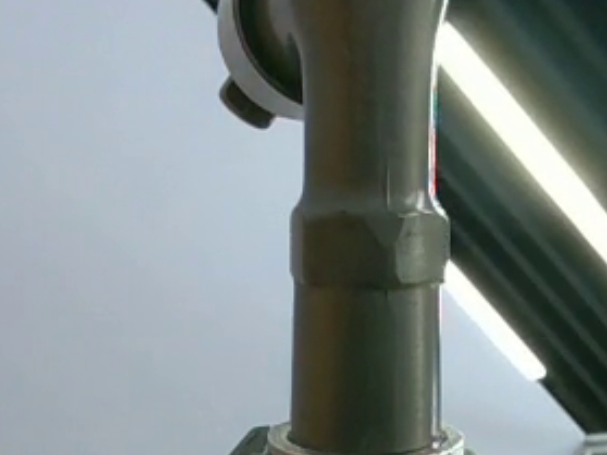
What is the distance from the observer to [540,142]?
104.19 inches

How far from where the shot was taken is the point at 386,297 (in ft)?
0.371

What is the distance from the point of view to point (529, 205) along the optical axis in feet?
9.423

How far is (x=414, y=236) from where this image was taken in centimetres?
11.4

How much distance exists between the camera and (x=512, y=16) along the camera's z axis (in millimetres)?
2496

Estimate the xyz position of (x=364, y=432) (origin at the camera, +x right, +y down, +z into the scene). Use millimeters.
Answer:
(8, 25, 112)

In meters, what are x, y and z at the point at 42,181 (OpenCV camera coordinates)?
(-0.233, -0.039, 0.876)

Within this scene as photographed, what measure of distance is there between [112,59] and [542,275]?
7.622 feet

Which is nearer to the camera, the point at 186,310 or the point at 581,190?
the point at 186,310

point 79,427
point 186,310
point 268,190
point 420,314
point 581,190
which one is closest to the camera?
point 420,314

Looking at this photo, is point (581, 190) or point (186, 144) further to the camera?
point (581, 190)

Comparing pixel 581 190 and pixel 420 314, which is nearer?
pixel 420 314

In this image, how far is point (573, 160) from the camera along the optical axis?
2634mm

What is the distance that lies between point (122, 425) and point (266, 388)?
14.1cm

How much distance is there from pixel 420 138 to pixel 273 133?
865 millimetres

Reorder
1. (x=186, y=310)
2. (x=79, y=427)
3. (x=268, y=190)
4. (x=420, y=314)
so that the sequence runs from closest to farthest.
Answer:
(x=420, y=314)
(x=79, y=427)
(x=186, y=310)
(x=268, y=190)

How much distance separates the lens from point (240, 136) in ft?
3.161

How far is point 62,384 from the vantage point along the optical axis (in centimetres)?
83.2

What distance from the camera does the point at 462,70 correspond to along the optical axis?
2.675 metres

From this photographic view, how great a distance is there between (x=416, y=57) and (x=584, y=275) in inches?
113.74

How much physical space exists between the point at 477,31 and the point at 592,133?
16.45 inches

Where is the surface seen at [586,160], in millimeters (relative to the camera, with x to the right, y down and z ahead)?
(788, -185, 2601)

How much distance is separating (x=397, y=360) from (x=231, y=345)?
0.795 metres
